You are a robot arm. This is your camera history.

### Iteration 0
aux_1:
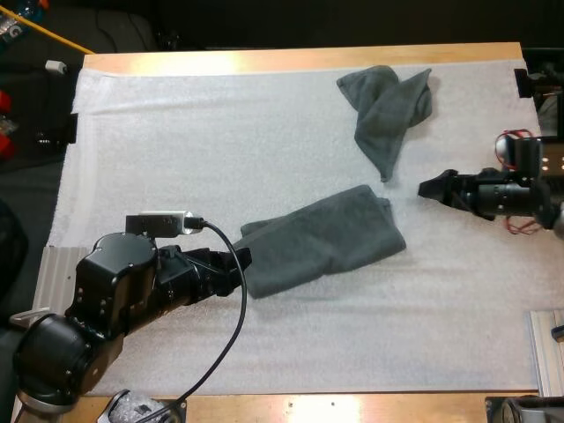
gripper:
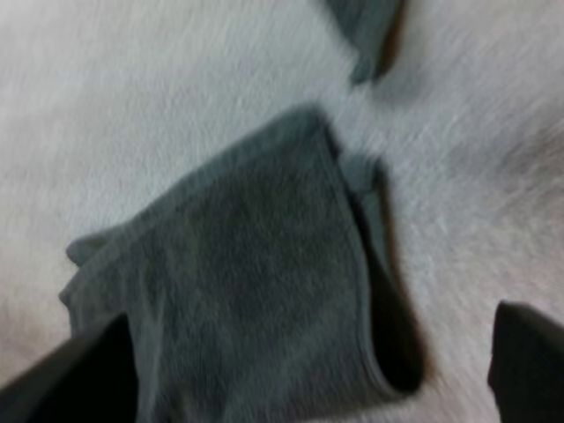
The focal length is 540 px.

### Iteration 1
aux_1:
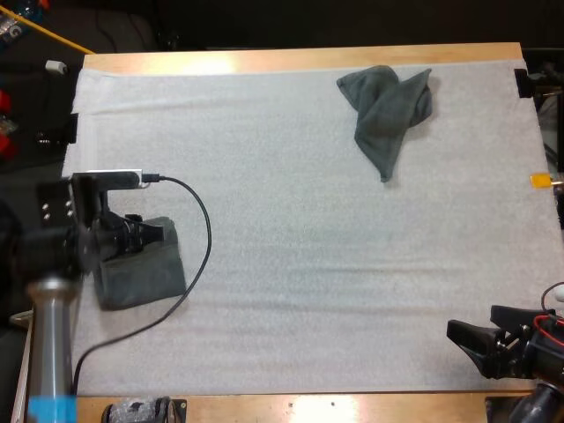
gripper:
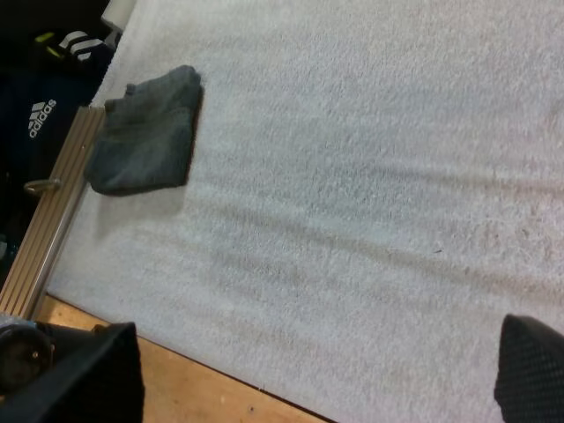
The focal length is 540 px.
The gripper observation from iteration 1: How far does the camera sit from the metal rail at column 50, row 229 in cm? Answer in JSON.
{"value_cm": 73.6}

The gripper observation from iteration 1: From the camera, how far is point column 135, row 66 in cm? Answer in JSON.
{"value_cm": 76.5}

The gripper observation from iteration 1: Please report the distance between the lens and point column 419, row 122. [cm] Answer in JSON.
{"value_cm": 46.3}

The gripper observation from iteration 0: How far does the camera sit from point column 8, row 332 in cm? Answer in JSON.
{"value_cm": 52.9}

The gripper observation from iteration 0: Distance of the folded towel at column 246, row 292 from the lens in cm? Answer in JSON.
{"value_cm": 30.1}

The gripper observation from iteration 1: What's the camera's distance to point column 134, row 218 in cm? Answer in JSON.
{"value_cm": 64.8}

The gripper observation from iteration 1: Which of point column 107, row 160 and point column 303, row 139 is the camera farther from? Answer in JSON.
{"value": "point column 107, row 160"}

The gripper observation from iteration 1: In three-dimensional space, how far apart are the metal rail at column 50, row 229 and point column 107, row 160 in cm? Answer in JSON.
{"value_cm": 13.5}

